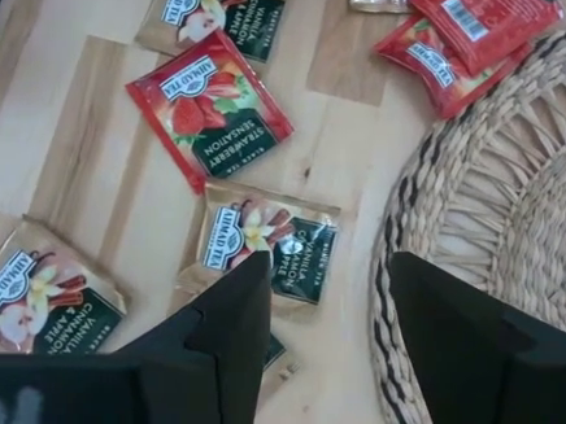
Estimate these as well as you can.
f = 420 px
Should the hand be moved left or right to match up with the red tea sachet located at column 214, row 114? left
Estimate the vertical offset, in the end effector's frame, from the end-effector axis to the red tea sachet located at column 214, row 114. up 1.5 cm
